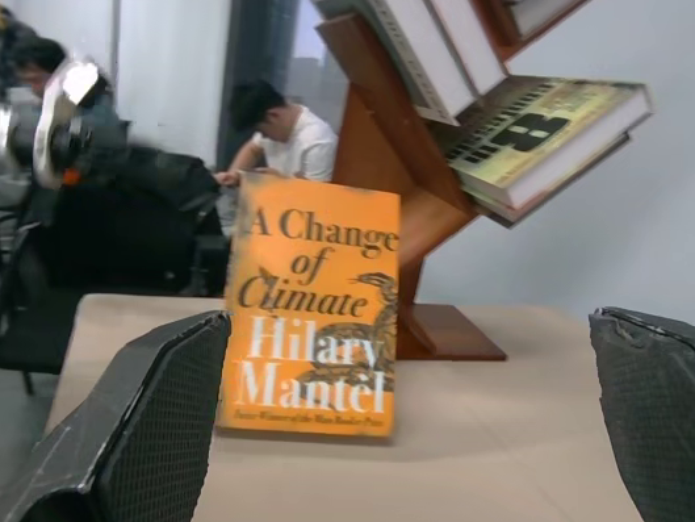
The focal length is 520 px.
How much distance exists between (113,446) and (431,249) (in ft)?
1.797

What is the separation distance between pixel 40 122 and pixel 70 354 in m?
0.230

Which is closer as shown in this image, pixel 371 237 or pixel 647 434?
pixel 647 434

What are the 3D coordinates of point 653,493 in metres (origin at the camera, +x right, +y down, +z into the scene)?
(0.048, 0.037, 0.078)

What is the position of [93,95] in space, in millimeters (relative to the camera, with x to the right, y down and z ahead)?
(-222, -145, 456)

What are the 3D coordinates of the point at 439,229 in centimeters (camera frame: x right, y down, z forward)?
(10.8, -3.7, 60.8)

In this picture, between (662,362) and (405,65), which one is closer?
(662,362)

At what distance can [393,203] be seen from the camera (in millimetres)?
539

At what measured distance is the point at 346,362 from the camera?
0.470 metres

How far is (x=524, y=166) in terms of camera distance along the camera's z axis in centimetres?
48.0

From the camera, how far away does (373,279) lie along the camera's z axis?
0.506 metres

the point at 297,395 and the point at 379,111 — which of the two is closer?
the point at 297,395

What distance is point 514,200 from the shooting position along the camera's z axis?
0.484 m

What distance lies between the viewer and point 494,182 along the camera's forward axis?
487 mm

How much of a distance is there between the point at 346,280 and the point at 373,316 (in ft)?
0.143

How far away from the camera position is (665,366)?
7.5 cm

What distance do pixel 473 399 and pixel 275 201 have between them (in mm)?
296

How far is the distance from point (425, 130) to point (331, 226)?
0.152 meters

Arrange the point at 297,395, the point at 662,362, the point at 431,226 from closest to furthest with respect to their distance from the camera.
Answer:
the point at 662,362
the point at 297,395
the point at 431,226

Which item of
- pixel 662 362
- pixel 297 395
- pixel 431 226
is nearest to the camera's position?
pixel 662 362

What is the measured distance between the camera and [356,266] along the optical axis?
0.507 meters

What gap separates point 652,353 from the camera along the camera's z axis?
79 mm
